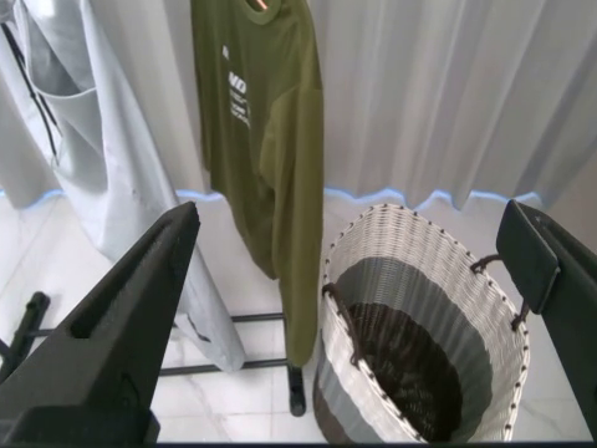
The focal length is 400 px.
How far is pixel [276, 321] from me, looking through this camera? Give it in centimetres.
Approximately 118.1 cm.
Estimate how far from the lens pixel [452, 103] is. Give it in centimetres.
It's roughly 127.8 cm from the lens.
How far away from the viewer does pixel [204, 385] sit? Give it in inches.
41.2 in, roughly.
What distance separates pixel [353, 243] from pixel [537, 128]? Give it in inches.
About 38.3 in.
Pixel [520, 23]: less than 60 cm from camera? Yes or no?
no
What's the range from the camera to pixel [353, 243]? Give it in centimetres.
88.4 cm, roughly.
